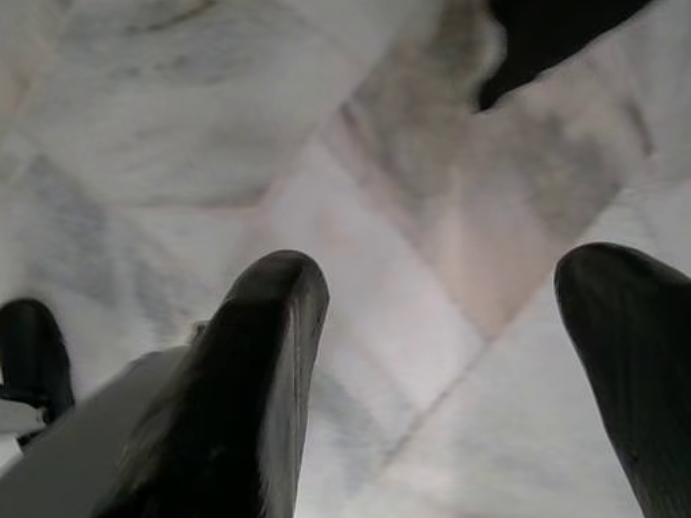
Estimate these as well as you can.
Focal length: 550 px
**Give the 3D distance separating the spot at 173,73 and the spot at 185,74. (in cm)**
1.4 cm

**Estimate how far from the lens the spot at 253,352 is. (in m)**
0.064 m

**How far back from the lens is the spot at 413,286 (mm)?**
623 mm

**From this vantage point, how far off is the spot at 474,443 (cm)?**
62.7 cm

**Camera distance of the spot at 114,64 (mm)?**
626 mm

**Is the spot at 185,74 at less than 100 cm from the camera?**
yep

